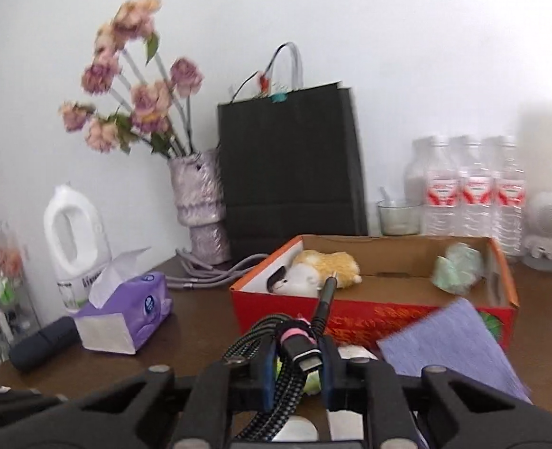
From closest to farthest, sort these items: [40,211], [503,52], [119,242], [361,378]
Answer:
[361,378]
[503,52]
[119,242]
[40,211]

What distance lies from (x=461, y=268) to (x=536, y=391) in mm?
225

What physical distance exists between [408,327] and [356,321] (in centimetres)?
6.5

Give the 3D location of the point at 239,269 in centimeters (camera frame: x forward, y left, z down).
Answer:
(67.0, 7.1, 8.6)

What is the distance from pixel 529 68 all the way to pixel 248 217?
0.61m

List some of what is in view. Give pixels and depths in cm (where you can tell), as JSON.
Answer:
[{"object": "coiled black braided cable", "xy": [284, 382]}, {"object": "flower vase", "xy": [200, 203], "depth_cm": 71.6}, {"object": "green wad", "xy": [457, 270], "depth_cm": 45.1}, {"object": "purple cloth", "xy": [452, 355], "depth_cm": 26.9}, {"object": "red cardboard box", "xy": [391, 313], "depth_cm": 34.1}, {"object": "plush toy", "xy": [320, 273]}]

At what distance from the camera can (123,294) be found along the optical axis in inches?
18.19

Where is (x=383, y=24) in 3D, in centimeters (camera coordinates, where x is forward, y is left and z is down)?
(56.6, -19.1, -37.9)

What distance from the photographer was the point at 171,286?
0.66m

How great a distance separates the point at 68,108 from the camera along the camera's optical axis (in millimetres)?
674

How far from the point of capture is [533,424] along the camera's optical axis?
48mm

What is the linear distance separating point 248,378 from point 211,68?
76.4cm

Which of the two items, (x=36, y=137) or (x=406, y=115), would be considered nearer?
(x=406, y=115)

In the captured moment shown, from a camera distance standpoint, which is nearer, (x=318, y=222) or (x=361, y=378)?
(x=361, y=378)

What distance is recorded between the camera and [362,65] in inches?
23.93

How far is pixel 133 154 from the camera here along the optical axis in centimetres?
87.2

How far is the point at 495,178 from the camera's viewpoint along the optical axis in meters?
0.53

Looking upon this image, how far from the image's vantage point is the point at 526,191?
53.3 cm
